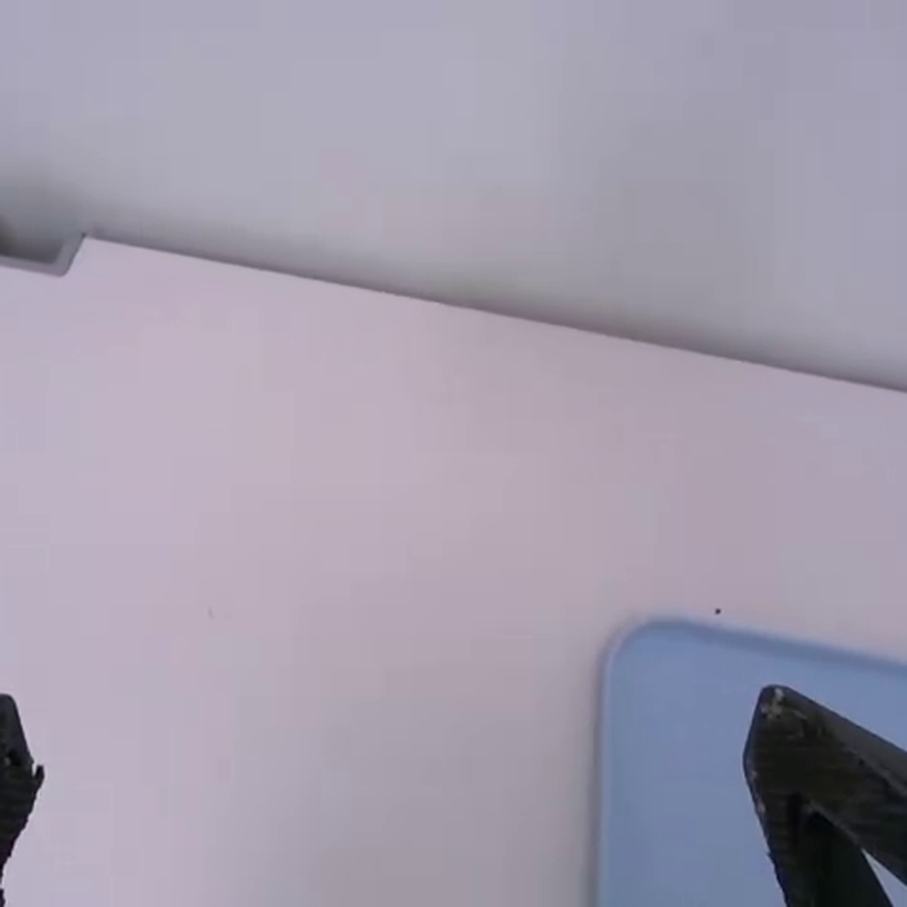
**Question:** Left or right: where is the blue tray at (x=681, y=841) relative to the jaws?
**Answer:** right

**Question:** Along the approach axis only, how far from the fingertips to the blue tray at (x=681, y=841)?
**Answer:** 14.5 centimetres

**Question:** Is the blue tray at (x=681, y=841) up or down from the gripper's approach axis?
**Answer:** down

